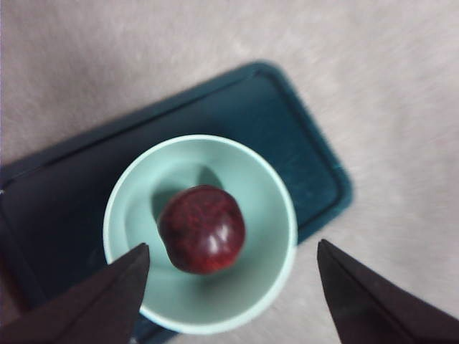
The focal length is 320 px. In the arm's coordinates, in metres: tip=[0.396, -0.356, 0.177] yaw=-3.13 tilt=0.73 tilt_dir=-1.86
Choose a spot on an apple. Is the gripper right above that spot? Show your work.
Apple: pixel (201, 227)
Spot straight below the gripper: (201, 264)
Offset right in the image ~ -0.001 m
Offset up in the image ~ 0.022 m
Image right, in the arm's axes = (cos(yaw), sin(yaw)) = (cos(-3.13), sin(-3.13)) = (-1.000, -0.012)
Image up, in the arm's axes = (-sin(yaw), cos(yaw)) = (0.012, -1.000)
Move = offset right * image right + offset up * image up = -0.001 * (-1.000, -0.012) + 0.022 * (0.012, -1.000) = (0.001, -0.022) m
New position = tip + move = (0.396, -0.356) + (0.001, -0.022) = (0.397, -0.378) m
Distance to move = sqrt(0.001**2 + (-0.022)**2) = 0.022 m
Lined up (within 0.02 m)? 0.022 >= 0.02, so no
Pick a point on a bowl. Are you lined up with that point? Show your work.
Bowl: pixel (173, 173)
Spot straight below the gripper: (201, 264)
Offset right in the image ~ -0.019 m
Offset up in the image ~ 0.070 m
Image right, in the arm's axes = (cos(yaw), sin(yaw)) = (cos(-3.13), sin(-3.13)) = (-1.000, -0.012)
Image up, in the arm's axes = (-sin(yaw), cos(yaw)) = (0.012, -1.000)
Move = offset right * image right + offset up * image up = -0.019 * (-1.000, -0.012) + 0.070 * (0.012, -1.000) = (0.020, -0.070) m
New position = tip + move = (0.396, -0.356) + (0.020, -0.070) = (0.416, -0.426) m
Distance to move = sqrt(0.020**2 + (-0.070)**2) = 0.073 m
Lined up (within 0.02 m)? 0.073 >= 0.02, so no
